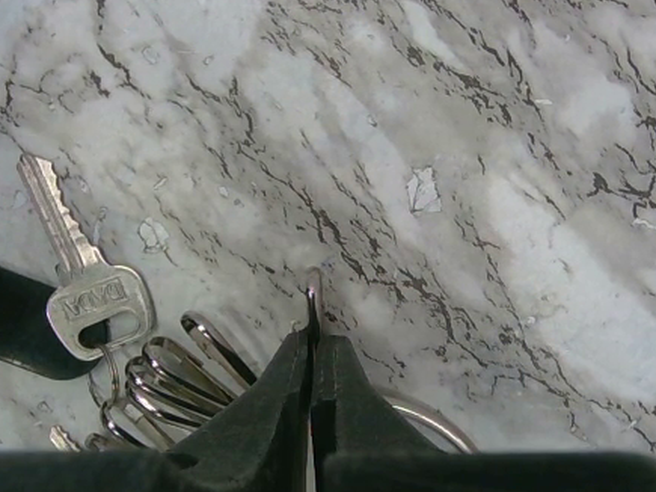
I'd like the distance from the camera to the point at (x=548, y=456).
Around 1.3 inches
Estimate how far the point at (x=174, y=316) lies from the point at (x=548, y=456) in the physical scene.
Around 5.2 inches
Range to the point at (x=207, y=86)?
Around 5.7 inches
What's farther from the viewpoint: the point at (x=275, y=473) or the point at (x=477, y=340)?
The point at (x=477, y=340)
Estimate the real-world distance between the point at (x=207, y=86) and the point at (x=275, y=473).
Around 4.2 inches
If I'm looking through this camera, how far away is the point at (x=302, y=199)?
Around 5.8 inches
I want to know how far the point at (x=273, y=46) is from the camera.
Around 5.7 inches
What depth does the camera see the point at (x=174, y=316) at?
Around 6.0 inches
